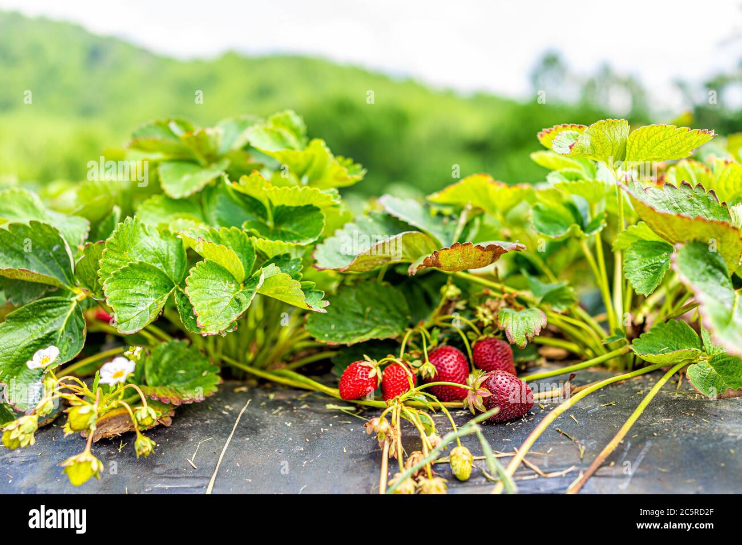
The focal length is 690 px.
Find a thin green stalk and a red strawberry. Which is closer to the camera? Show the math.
Thin green stalk: at (559, 412), depth ≈ 35.0 cm
Red strawberry: at (449, 373), depth ≈ 40.8 cm
Compare the depths: 35.0 < 40.8
Closer: thin green stalk
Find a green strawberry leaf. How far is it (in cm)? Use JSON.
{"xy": [309, 162], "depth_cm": 48.1}
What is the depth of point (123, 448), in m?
0.380
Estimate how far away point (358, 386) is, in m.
0.398
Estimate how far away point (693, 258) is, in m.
0.319
